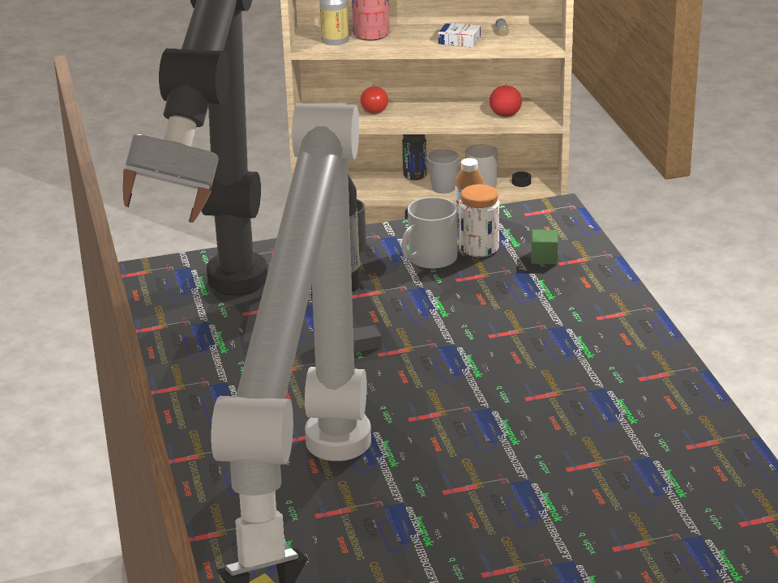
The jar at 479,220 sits 3.04 metres from the camera.
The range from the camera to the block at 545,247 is 3.04 metres.
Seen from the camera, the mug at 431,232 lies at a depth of 3.02 metres.
